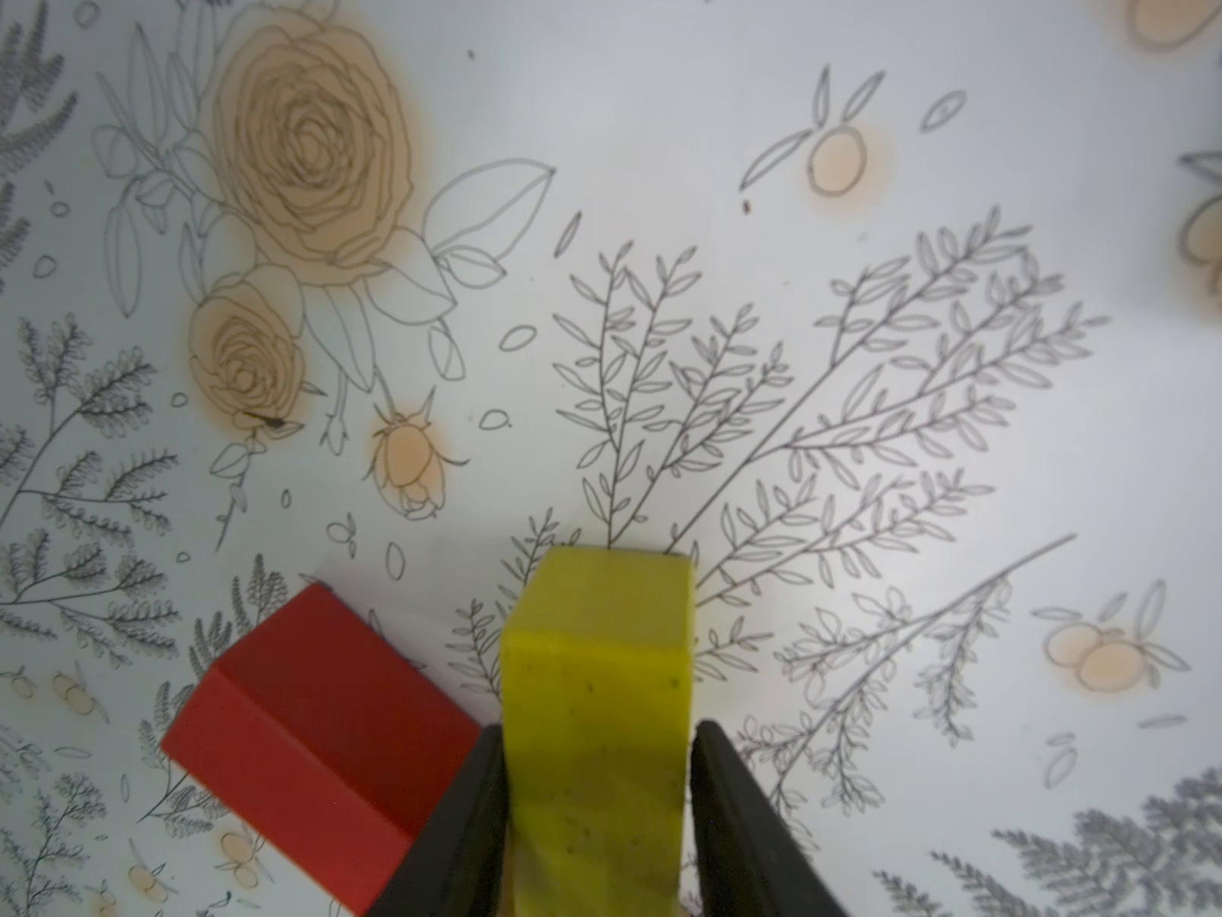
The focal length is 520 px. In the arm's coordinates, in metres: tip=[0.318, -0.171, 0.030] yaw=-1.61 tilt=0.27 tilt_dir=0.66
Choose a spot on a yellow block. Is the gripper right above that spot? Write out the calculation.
Yellow block: pixel (602, 636)
Going straight down, the gripper lands at: (593, 747)
Offset right in the picture ≈ 0.004 m
Offset up in the picture ≈ 0.029 m
Picture right, in the arm's axes = (cos(yaw), sin(yaw)) = (cos(-1.61), sin(-1.61)) = (-0.039, -0.999)
Picture up, in the arm's axes = (-sin(yaw), cos(yaw)) = (0.999, -0.039)
Move = offset right · picture right + offset up · picture up = 0.004 · (-0.039, -0.999) + 0.029 · (0.999, -0.039) = (0.029, -0.005) m
New position = tip + move = (0.318, -0.171) + (0.029, -0.005) = (0.347, -0.176) m
Distance to move = √(0.029² + (-0.005)²) = 0.029 m
Lined up (within 0.02 m)? 0.029 ≥ 0.02, so no
